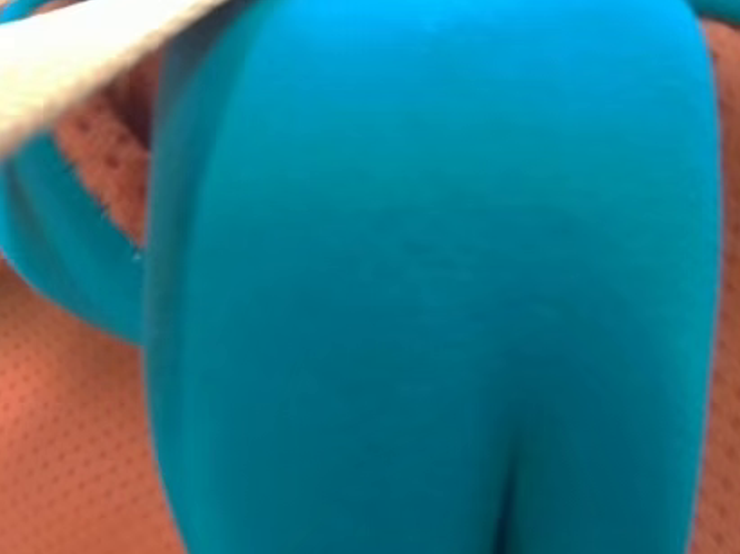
As far as I can tell, point [362, 85] is 5.8 centimetres from the camera.
As far as I can tell, point [431, 245] is 5.8 centimetres from the camera.
As far as I can tell, point [121, 27] is 6.0 centimetres from the camera.
